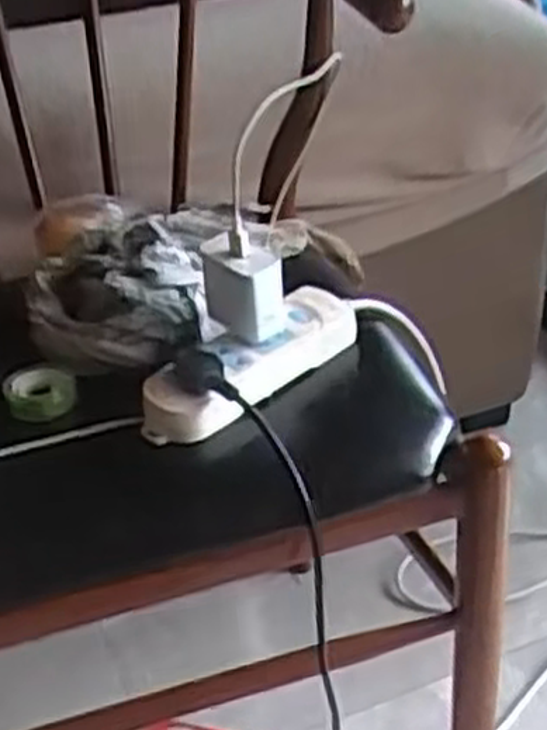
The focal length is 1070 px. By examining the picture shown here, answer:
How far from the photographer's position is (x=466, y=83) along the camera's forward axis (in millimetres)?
1065

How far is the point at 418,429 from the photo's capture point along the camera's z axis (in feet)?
2.396

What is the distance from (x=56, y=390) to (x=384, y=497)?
0.782 ft

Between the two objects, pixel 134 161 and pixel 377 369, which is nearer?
pixel 377 369

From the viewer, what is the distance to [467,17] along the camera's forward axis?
3.404ft

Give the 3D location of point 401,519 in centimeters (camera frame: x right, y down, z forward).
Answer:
(8.5, 10.3, 70.3)

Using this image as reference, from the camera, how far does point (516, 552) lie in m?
1.199

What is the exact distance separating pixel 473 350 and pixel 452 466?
1.893 ft

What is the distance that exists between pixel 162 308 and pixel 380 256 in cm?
46.4

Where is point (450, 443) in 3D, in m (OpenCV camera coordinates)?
(0.121, 0.054, 0.722)

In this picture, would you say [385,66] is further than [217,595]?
No

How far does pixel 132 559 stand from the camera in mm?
670

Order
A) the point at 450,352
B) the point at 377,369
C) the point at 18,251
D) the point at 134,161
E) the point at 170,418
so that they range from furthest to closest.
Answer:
the point at 450,352 > the point at 134,161 > the point at 18,251 > the point at 377,369 > the point at 170,418

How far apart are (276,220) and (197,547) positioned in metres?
0.353

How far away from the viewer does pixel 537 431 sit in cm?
141.3

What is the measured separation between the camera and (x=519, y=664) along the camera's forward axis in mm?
1060

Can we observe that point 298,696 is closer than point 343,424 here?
No

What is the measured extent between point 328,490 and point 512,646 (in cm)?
48.1

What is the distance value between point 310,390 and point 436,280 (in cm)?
49.0

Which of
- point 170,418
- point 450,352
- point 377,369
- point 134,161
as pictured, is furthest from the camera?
point 450,352

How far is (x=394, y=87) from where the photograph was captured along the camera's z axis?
103.7cm

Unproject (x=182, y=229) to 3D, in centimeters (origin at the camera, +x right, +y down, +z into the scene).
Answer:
(-7.1, -10.4, 85.5)

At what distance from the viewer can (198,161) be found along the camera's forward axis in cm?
102.2
